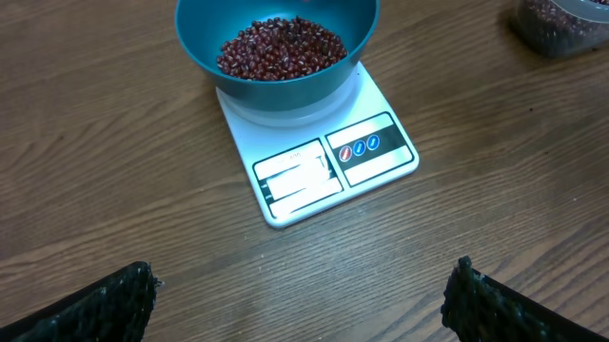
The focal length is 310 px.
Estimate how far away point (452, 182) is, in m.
0.291
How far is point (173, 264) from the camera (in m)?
0.270
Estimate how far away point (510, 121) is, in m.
0.317
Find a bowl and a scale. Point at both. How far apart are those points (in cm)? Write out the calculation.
Bowl: at (210, 20), depth ≈ 28.9 cm
Scale: at (326, 150), depth ≈ 28.8 cm
Difference across the image ≈ 16.4 cm
Depth difference = 28.9 - 28.8 = 0.1 cm
Distance = √(difference across the image² + depth difference²) = √(16.4² + 0.1²) = 16.4 cm
